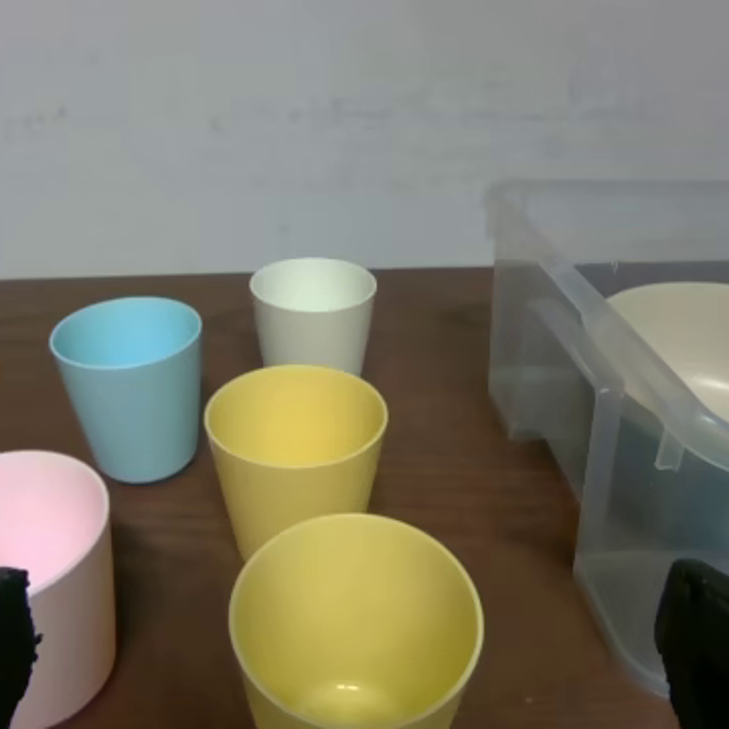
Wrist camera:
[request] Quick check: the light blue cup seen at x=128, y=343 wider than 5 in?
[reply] no
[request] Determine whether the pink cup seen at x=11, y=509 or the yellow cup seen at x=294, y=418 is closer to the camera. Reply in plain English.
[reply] For the pink cup seen at x=11, y=509 versus the yellow cup seen at x=294, y=418, closer to the camera is the pink cup.
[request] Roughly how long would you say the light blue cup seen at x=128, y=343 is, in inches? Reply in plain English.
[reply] Along its longest axis, the light blue cup seen at x=128, y=343 measures 3.9 in.
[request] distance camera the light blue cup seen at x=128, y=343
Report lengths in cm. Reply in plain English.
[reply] The camera is separated from the light blue cup seen at x=128, y=343 by 36.4 cm.
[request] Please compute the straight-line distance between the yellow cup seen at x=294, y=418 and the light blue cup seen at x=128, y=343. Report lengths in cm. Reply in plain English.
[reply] Going straight from the yellow cup seen at x=294, y=418 to the light blue cup seen at x=128, y=343 covers 11.2 cm.
